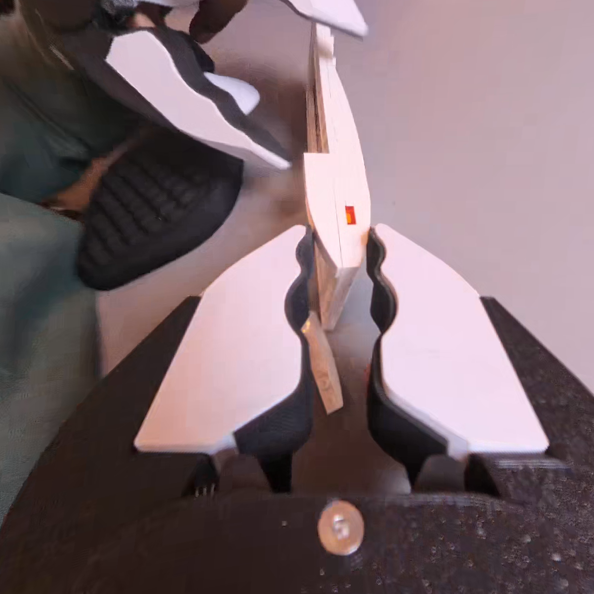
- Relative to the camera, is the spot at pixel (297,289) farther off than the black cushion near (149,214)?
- nope
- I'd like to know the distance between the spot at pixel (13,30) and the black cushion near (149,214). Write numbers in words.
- one hundred ninety-nine millimetres
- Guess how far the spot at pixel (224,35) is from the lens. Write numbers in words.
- three hundred forty-two millimetres
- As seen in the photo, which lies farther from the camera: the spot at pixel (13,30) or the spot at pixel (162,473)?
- the spot at pixel (13,30)
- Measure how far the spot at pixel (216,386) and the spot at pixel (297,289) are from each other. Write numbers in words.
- thirty-three millimetres
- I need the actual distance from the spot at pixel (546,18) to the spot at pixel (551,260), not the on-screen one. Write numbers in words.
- one hundred twenty millimetres
